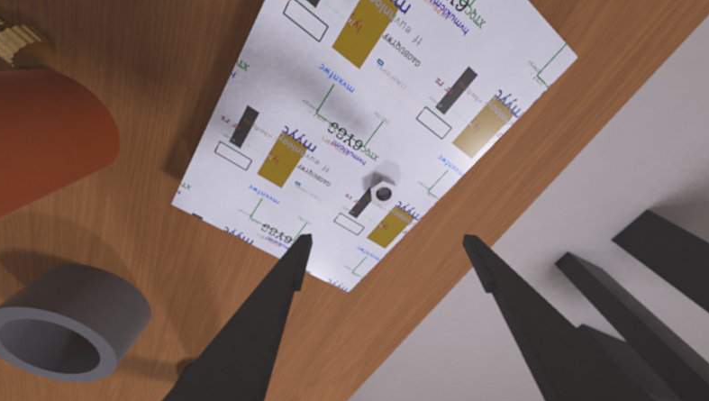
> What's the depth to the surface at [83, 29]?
About 0.168 metres
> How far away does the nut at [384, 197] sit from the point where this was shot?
About 0.185 metres
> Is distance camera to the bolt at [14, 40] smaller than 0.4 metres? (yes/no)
Yes
